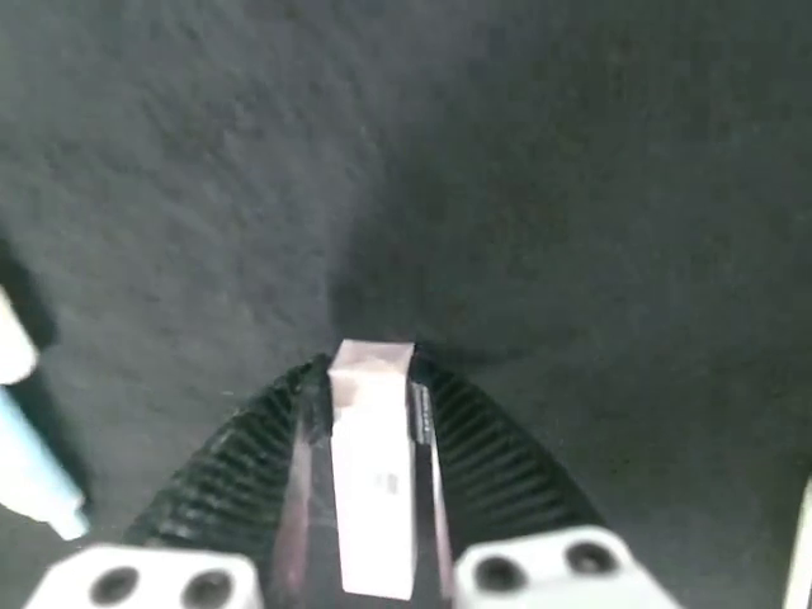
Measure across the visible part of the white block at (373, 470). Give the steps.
True size ≈ 1.8 cm
Endpoints: (332, 471), (412, 470)
Size in the image = √((412 - 332)² + (471 - 470)²) = 80 px
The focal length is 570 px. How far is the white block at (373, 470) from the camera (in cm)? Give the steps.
Depth = focal length · true size / size in the image = 570 · 1.8 / 80 = 12.8 cm
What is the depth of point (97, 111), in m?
0.102
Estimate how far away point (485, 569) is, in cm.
7.6
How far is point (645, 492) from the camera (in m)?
0.139
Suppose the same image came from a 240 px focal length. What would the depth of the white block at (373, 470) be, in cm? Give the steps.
Depth = focal length · true size / size in the image = 240 · 1.8 / 80 = 5.4 cm
